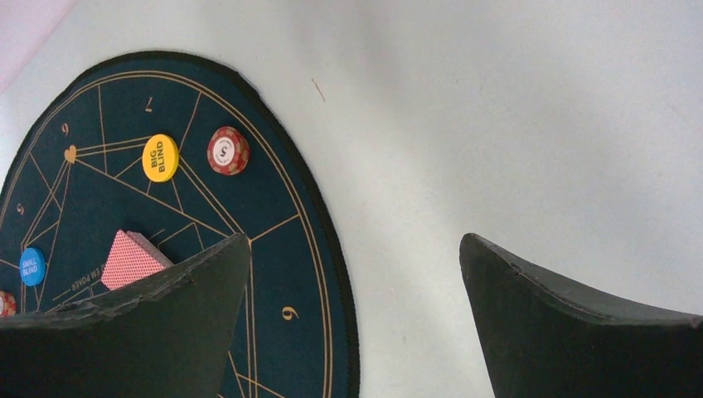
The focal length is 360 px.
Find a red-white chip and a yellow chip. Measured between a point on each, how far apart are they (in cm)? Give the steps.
Red-white chip: at (228, 147), depth ≈ 32.5 cm
Yellow chip: at (159, 155), depth ≈ 37.2 cm
Gap across the image ≈ 9.0 cm
Depth gap = 37.2 - 32.5 = 4.7 cm
Distance = √(gap across the image² + depth gap²) = √(9.0² + 4.7²) = 10.2 cm
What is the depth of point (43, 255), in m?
0.463
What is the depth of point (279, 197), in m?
0.316
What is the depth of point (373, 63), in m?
0.289
